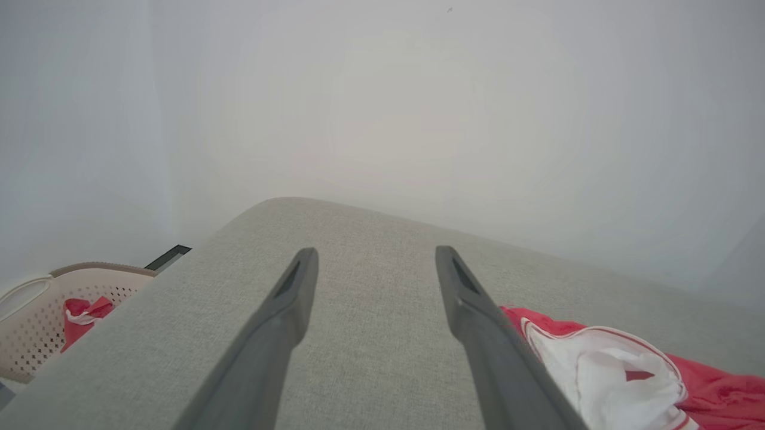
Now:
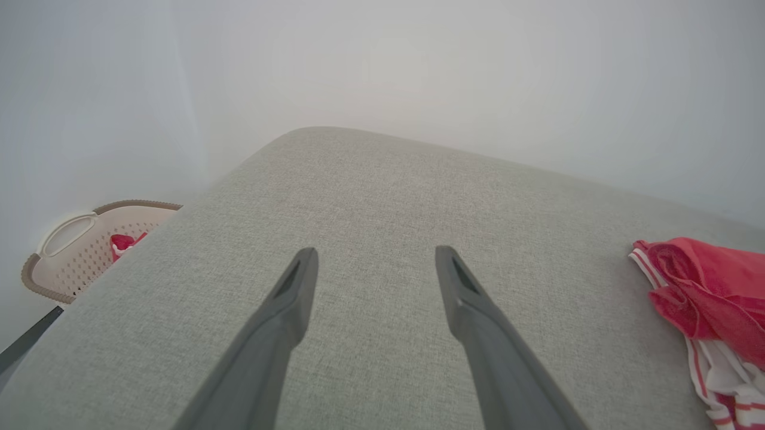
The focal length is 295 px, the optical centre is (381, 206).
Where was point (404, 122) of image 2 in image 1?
[374, 193]
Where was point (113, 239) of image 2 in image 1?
[68, 303]
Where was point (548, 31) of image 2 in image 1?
[500, 122]
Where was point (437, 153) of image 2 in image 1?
[402, 231]
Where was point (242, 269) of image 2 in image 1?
[200, 363]
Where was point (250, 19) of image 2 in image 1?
[234, 95]
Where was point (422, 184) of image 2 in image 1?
[385, 265]
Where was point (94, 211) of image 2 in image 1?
[51, 274]
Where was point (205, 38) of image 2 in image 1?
[189, 108]
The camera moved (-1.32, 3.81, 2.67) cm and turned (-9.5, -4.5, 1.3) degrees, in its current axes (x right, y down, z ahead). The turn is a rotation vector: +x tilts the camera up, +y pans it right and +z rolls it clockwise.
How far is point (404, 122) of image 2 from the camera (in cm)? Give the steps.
In image 1: (374, 193)
Lens distortion: small
Without the rotation = (374, 193) rotated by (9.5, 4.5, -1.3) degrees = (396, 143)
Shift in y = 143 - 122 = 21 px
Pixels from centre = 143 - 206 = -63 px
Depth = (focal length * move down - pixels from centre * move ahead) / shift = (295 * 3.81 - (-63) * 2.67) / 21 = (1123.95 - (-168.21)) / 21 = 1292.16 / 21 = 61.5 cm
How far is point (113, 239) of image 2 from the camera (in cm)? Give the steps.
In image 1: (68, 303)
Lens distortion: too large to triangulate
Depth ≈ 56.1 cm
